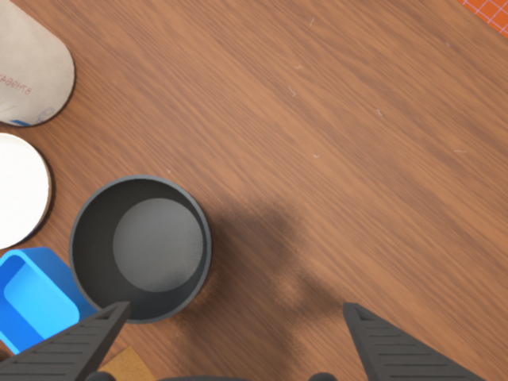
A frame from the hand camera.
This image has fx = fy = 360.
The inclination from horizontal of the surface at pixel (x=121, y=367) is 90 degrees.
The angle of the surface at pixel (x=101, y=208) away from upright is 16 degrees.
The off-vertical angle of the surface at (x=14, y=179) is 90 degrees.
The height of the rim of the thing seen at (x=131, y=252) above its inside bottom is 0.031 m.
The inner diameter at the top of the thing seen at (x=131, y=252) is 0.084 m.
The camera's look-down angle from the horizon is 83 degrees.
